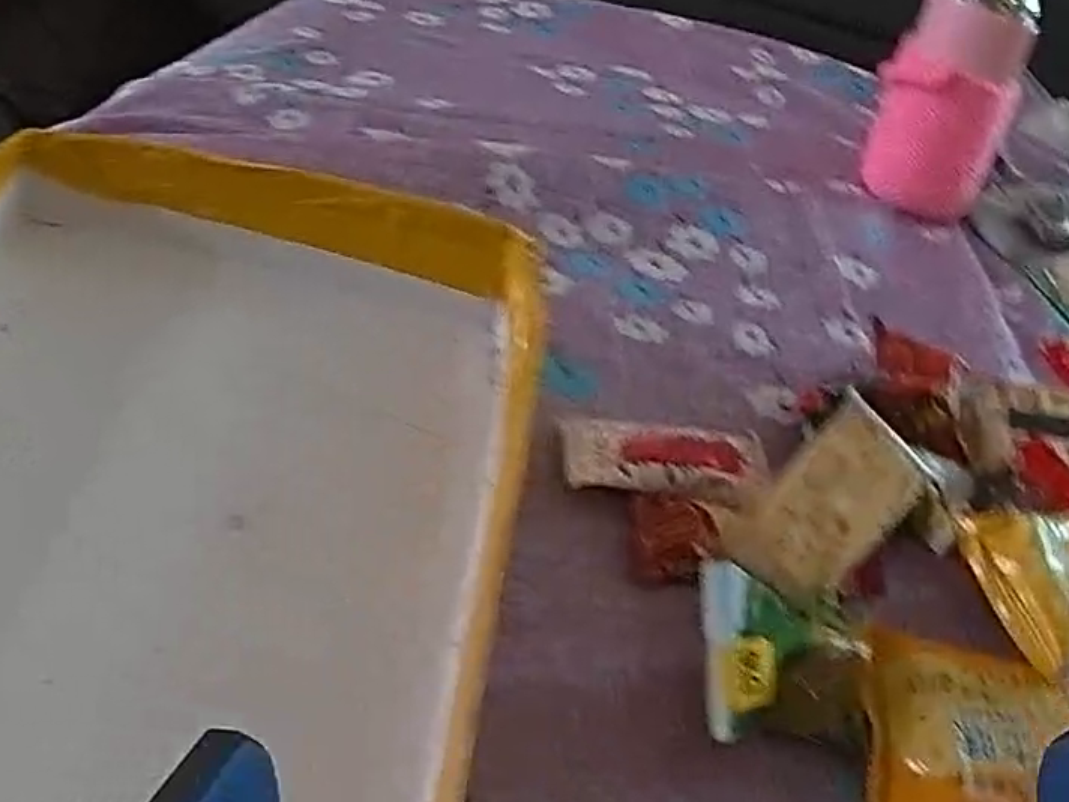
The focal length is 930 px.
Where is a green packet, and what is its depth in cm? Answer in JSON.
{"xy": [779, 667], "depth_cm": 23.7}
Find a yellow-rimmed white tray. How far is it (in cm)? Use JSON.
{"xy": [146, 451], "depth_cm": 25.6}
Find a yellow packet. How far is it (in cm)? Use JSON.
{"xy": [964, 729], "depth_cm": 24.7}
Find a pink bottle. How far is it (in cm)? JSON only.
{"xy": [955, 77], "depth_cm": 49.5}
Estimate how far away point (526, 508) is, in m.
0.293
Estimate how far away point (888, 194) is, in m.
0.560
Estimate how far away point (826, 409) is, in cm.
34.1
